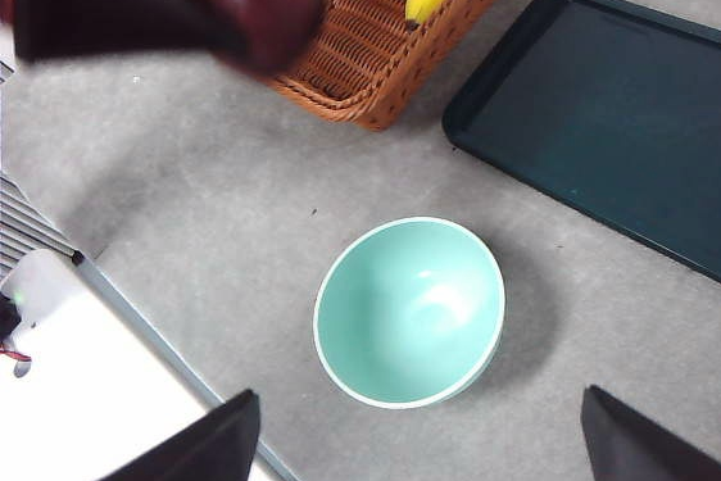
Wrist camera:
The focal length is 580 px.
Distance the end effector must still advance to draw even with the flat dark tray seen at x=648, y=127? Use inches. Just the number. 11.8
How far above or below the gripper's pointing line does the flat dark tray seen at x=648, y=127 sit in the in-hand camera? Use inches. Just the number. Use signs: + is up. +0.7
Estimate the left/right move needed to align the gripper with the flat dark tray seen at x=648, y=127. Use inches. Just the number. Count left as positive. -6.1
